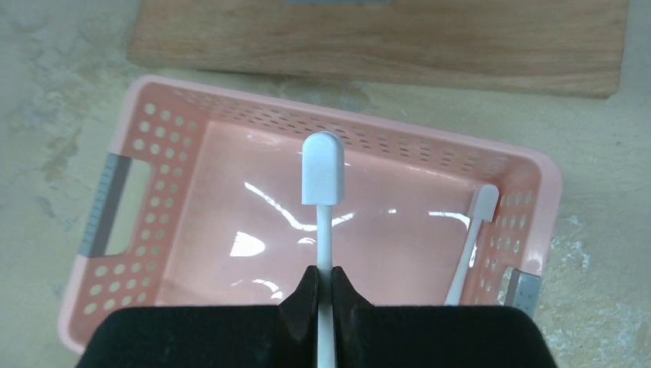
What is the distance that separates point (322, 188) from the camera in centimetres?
11.7

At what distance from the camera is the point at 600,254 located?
231mm

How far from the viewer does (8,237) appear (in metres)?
0.388

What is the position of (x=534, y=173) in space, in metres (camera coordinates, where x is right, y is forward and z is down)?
(0.113, 0.178, -0.006)

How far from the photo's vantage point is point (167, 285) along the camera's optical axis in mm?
319

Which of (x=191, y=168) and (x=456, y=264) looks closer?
(x=456, y=264)

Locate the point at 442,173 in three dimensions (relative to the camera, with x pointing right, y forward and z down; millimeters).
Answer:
(93, 265, -8)

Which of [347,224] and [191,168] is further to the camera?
[191,168]

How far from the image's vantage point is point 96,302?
0.261 metres

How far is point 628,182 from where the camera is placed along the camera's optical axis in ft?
0.759

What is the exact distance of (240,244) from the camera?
1.003 feet

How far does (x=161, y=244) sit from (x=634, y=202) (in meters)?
0.380

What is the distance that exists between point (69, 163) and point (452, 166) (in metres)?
0.404

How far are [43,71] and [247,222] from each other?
0.333 meters

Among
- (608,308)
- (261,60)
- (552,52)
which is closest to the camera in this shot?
(608,308)

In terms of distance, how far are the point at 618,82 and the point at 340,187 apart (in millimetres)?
244

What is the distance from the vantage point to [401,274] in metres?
0.265

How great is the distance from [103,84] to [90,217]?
0.201 meters

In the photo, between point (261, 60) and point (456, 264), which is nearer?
point (456, 264)

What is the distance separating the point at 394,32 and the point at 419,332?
0.951 feet

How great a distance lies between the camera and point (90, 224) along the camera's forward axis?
0.817 ft

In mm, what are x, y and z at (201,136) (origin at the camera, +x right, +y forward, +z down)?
(-119, 325, -46)

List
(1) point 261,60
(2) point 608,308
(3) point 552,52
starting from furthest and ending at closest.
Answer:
(1) point 261,60, (3) point 552,52, (2) point 608,308
